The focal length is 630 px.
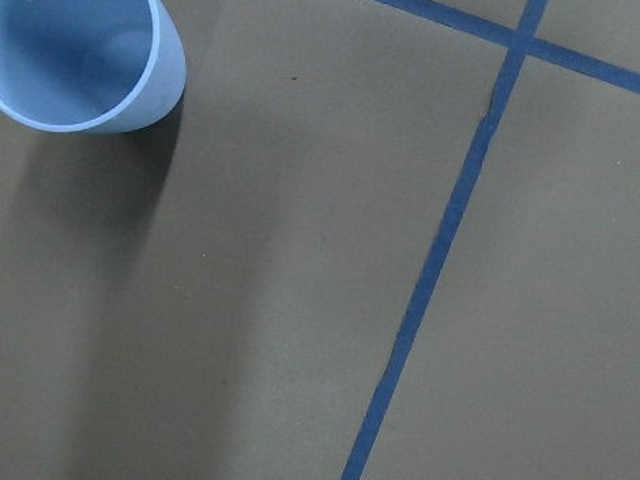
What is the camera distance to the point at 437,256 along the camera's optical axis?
1.163 feet

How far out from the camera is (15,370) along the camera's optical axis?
361 mm

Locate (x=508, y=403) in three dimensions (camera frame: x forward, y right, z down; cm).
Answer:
(36.2, 10.5, 9.1)

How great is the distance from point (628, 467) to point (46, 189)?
361 millimetres

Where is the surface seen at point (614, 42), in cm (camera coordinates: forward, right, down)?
(34.4, 15.9, -10.7)

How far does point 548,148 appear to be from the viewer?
0.35m

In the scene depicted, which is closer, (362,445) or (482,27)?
(482,27)

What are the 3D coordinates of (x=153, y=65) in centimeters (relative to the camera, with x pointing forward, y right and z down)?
(24.3, -6.6, -6.9)

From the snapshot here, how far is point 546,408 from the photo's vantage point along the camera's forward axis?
0.36 metres

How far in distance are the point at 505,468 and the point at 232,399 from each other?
0.519 ft

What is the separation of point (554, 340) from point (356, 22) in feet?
0.68

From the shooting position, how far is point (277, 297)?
1.170 feet

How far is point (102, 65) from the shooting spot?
342 mm

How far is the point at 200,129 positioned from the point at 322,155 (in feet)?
0.23

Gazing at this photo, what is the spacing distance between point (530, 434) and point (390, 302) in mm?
107

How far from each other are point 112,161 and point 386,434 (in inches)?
8.62

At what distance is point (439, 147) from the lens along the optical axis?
1.144 ft

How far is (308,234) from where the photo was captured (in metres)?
0.35

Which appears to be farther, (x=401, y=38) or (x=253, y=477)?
(x=253, y=477)

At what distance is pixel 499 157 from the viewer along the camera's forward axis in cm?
34.9
